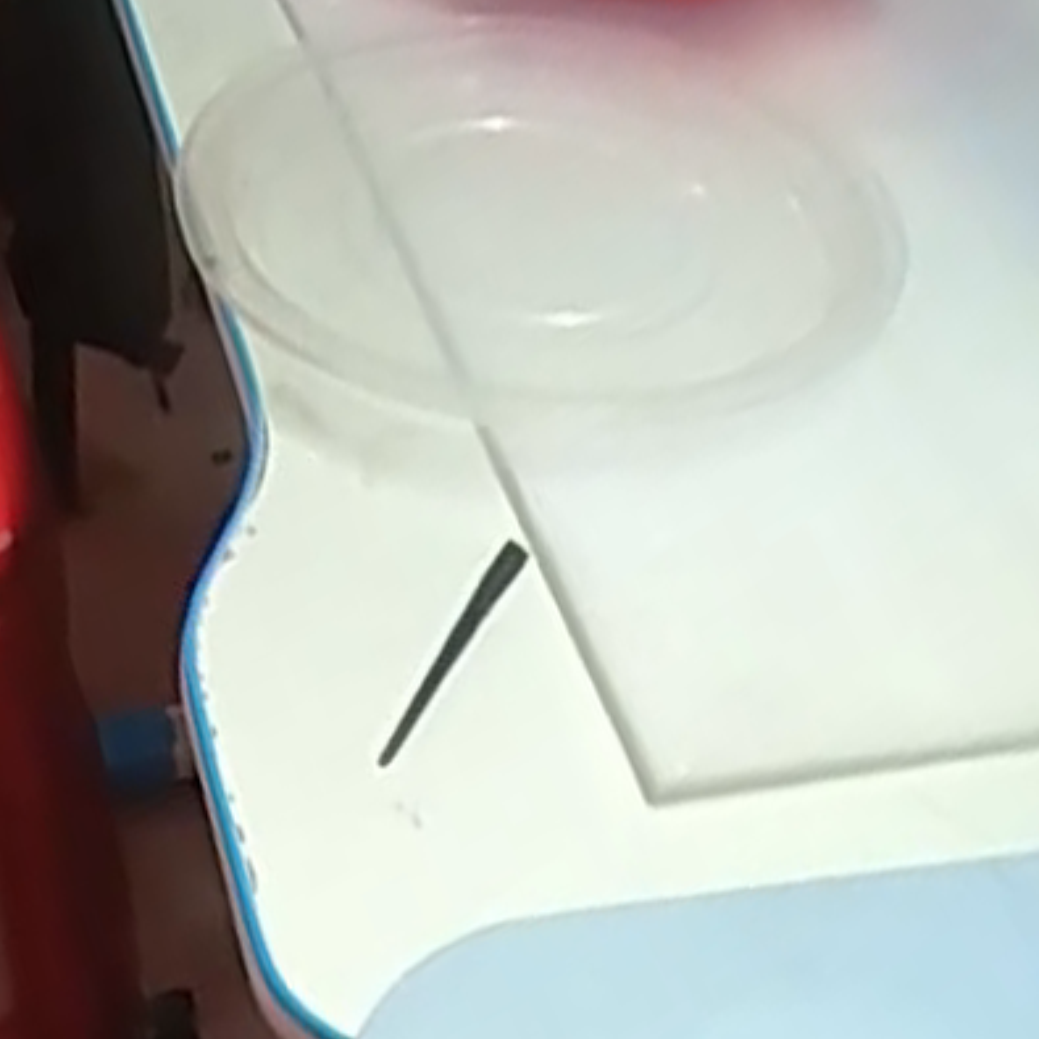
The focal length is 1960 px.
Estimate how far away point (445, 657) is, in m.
0.52
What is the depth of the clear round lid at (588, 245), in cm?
65.3
